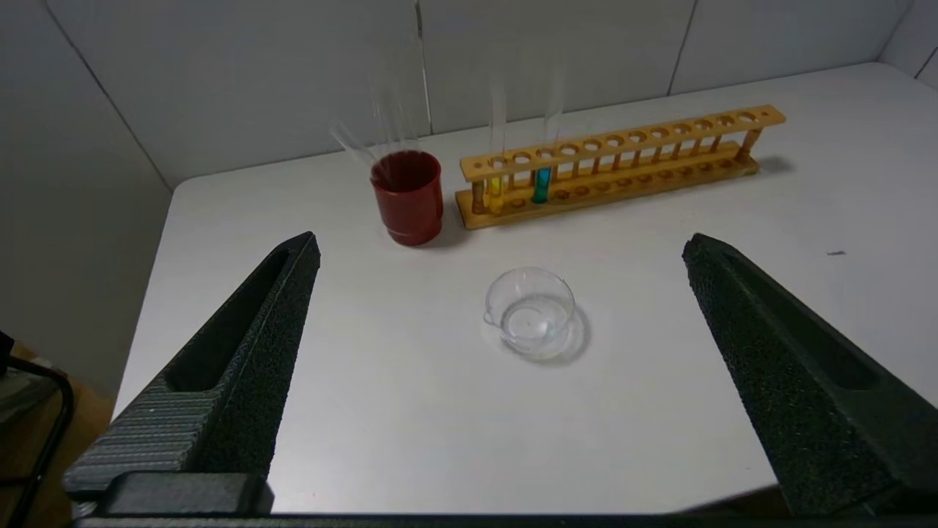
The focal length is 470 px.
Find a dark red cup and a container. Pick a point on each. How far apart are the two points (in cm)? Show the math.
Dark red cup: at (407, 194), depth: about 50.9 cm
Container: at (531, 311), depth: about 50.3 cm
Difference across the image: about 18.2 cm
Depth difference = 50.9 - 50.3 = 0.6 cm
Straight-line distance = sqrt(difference across the image^2 + depth difference^2) = sqrt(18.2^2 + 0.6^2) = 18.2 cm
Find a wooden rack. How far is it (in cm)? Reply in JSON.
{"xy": [637, 157], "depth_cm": 60.3}
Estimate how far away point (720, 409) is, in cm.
42.8
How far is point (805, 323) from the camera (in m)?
0.087
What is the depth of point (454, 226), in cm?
58.8
